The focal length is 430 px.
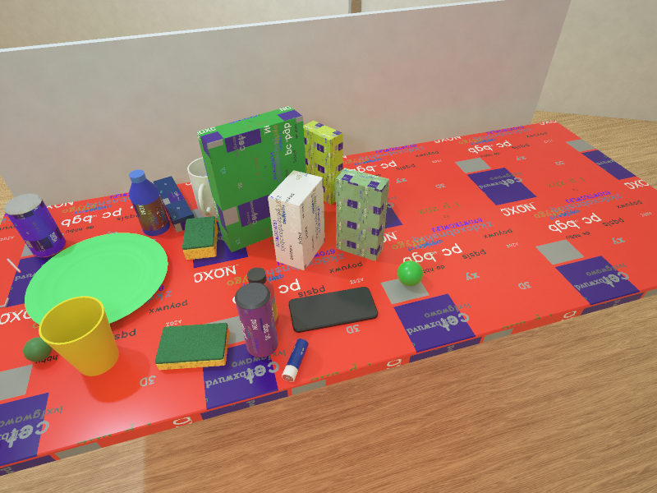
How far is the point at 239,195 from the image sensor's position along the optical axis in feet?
2.745

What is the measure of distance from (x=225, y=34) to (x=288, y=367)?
770mm

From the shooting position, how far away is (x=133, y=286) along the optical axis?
2.754ft

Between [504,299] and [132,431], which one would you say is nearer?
[132,431]

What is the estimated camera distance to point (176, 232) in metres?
0.960

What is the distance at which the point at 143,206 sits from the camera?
89.8 cm

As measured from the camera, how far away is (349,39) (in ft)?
3.566

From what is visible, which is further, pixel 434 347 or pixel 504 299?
pixel 504 299

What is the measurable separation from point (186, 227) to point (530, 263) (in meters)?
0.713

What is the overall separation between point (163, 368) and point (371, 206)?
45.0cm

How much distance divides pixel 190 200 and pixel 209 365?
0.477m

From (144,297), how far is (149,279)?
0.047m

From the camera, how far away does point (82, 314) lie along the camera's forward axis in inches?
27.60

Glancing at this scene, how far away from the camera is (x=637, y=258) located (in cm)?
88.0

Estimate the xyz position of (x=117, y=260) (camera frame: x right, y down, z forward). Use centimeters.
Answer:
(-43.4, 2.8, 89.4)

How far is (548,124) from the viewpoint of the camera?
130.1 cm

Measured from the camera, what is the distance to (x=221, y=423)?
4.474ft

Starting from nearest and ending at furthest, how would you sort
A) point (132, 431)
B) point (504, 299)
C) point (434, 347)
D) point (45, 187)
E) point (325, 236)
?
1. point (132, 431)
2. point (434, 347)
3. point (504, 299)
4. point (325, 236)
5. point (45, 187)

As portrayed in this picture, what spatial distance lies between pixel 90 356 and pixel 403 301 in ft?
1.729

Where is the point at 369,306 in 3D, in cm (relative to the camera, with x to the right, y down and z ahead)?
(7.4, 10.8, 78.9)

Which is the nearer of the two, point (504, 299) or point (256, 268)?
point (256, 268)

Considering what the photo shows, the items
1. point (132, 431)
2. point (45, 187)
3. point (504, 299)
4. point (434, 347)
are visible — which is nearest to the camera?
point (132, 431)

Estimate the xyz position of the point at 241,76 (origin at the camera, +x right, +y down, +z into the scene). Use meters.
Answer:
(-0.214, -0.420, 1.073)
